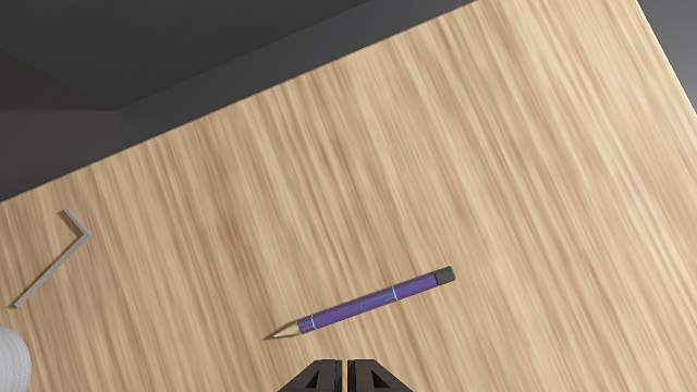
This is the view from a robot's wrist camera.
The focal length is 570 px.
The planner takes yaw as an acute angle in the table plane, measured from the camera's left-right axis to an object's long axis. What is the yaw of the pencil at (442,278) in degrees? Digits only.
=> 19
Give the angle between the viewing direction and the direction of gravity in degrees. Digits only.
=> 12
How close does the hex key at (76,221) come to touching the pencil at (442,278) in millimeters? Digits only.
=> 153
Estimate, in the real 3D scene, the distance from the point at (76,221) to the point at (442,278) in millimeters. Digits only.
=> 262
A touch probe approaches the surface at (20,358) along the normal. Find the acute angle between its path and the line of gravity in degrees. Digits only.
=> 85
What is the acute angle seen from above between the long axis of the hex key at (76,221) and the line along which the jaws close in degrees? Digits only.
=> 44
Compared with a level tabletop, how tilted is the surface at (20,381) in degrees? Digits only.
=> 85
